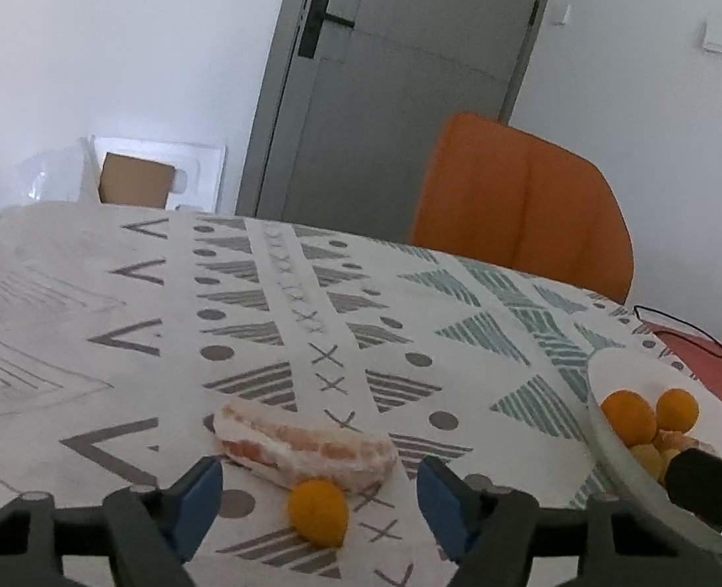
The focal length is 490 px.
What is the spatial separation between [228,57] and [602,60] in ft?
3.820

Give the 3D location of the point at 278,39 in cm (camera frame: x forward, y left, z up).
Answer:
(140.9, 24.5, 82.2)

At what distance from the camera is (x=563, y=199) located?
0.840 metres

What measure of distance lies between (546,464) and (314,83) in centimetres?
150.1

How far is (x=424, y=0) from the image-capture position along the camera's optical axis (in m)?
1.449

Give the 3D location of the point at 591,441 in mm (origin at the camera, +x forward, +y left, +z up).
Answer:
(295, -158, -95)

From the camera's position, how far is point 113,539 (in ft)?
0.226

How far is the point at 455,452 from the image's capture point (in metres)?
0.254

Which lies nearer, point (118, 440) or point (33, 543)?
point (33, 543)

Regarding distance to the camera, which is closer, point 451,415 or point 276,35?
point 451,415

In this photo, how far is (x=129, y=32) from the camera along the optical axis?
1.280 meters

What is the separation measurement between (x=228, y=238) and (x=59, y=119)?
138.6 cm

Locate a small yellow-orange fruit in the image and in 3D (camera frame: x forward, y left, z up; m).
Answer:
(318, 512), at (0.174, 0.016, -0.084)

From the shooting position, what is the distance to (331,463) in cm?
19.6

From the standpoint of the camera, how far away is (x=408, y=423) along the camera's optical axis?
26.5cm

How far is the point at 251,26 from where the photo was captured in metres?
1.380

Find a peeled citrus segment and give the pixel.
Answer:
[308,451]

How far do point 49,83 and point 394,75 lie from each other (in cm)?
115.4

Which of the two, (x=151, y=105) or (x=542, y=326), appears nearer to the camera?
(x=542, y=326)
